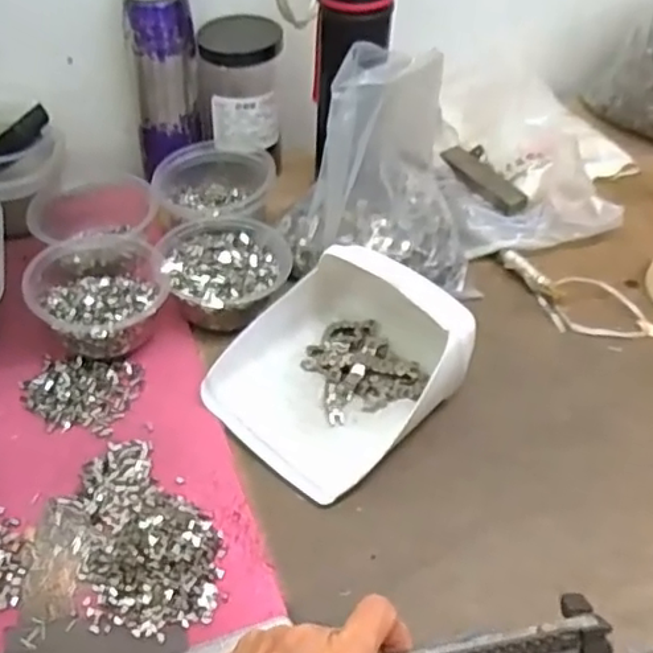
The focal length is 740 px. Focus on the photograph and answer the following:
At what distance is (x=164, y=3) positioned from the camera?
2.194 feet

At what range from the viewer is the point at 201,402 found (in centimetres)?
57.3

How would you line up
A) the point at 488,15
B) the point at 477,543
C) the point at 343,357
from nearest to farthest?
the point at 477,543 → the point at 343,357 → the point at 488,15

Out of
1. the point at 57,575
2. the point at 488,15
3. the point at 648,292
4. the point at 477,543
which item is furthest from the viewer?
the point at 488,15

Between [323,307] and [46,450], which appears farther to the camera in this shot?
[323,307]

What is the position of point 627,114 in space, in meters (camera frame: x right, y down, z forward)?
(0.324, -0.230, 0.860)

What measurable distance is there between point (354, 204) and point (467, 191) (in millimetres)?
144

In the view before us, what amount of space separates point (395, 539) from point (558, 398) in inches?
7.16

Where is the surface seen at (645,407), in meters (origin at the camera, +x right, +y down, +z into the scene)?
(0.244, 0.064, 0.601)

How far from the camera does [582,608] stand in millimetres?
424

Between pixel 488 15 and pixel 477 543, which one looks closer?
pixel 477 543

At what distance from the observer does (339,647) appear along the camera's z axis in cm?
34.0

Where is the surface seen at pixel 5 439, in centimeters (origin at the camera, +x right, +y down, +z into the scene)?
(-24.6, 8.7, 54.3)

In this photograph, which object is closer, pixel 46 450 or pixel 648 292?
pixel 46 450

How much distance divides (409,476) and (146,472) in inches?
7.64

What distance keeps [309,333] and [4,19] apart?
42.4 centimetres

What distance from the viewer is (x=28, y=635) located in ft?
1.45

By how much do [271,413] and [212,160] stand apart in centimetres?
27.9

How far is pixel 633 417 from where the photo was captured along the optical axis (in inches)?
23.34

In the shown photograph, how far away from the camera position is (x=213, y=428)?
0.56 meters

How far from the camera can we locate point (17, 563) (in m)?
0.47

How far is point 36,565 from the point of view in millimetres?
473

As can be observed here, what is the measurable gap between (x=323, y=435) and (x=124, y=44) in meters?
0.43
